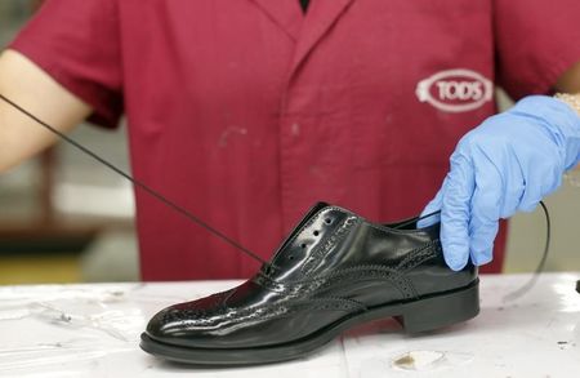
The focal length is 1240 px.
shallower of the black dress shoe located at x=321, y=294 and the tod's logo: the black dress shoe
depth to the shoe heel: 1.0 m
nearer to lens (the shoe sole / the spot at pixel x=40, y=89): the shoe sole
